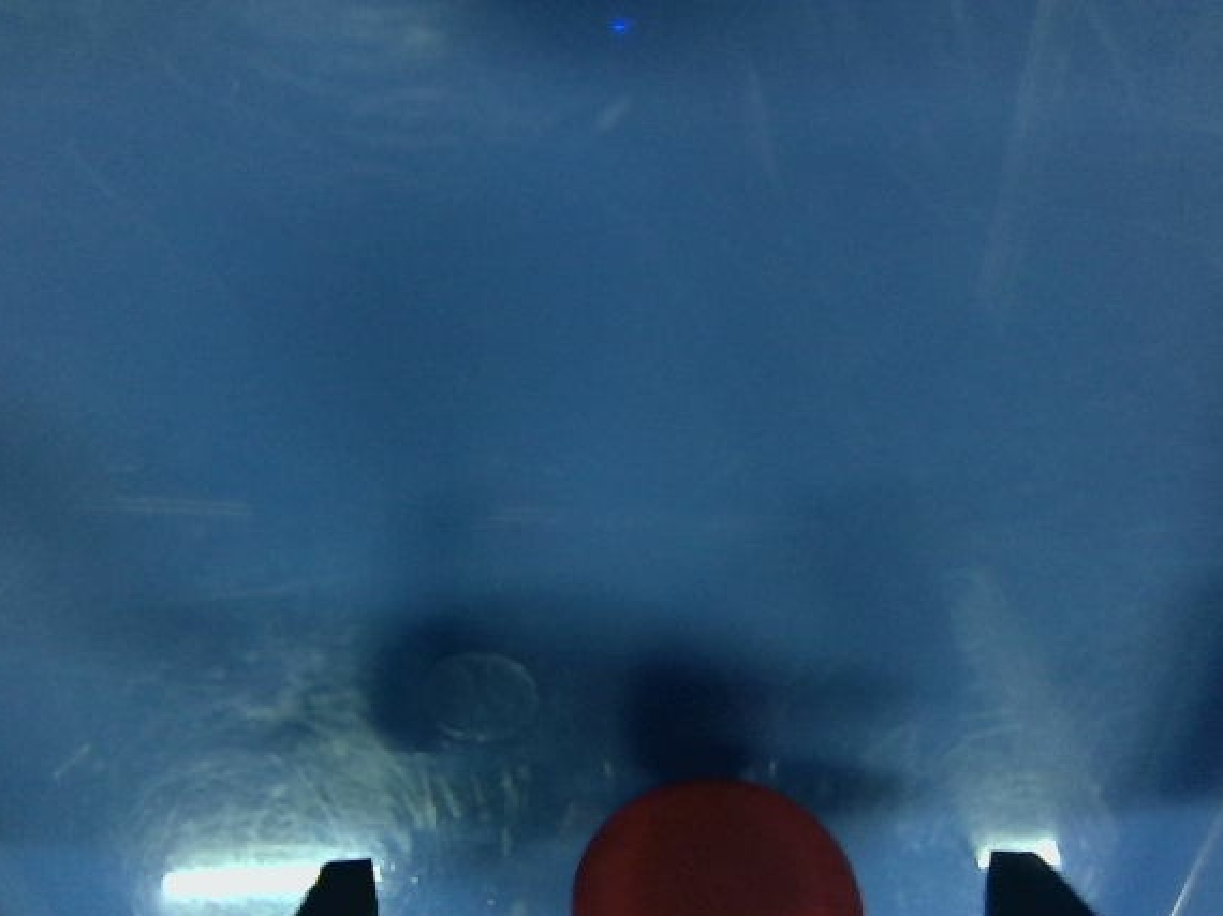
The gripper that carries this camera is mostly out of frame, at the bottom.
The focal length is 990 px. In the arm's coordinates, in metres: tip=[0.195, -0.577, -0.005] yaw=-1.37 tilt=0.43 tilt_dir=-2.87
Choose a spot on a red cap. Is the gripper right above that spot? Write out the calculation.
Red cap: at (715, 910)
Spot straight below the gripper: (672, 867)
Error right in the picture ≈ 0.003 m
Error up in the picture ≈ 0.020 m, ignoring height (the point only appears below the landing spot because of the viewpoint)
Picture right, in the arm's axes = (cos(yaw), sin(yaw)) = (cos(-1.37), sin(-1.37)) = (0.199, -0.980)
Picture up, in the arm's axes = (-sin(yaw), cos(yaw)) = (0.980, 0.199)
Move = error right × picture right + error up × picture up = 0.003 × (0.199, -0.980) + 0.020 × (0.980, 0.199) = (0.020, 0.001) m
Goal = tip + move = (0.195, -0.577) + (0.020, 0.001) = (0.215, -0.576) m
Distance to move = √(0.020² + 0.001²) = 0.02002 m
Lined up (within 0.02 m)? 0.02002 ≥ 0.02, so no
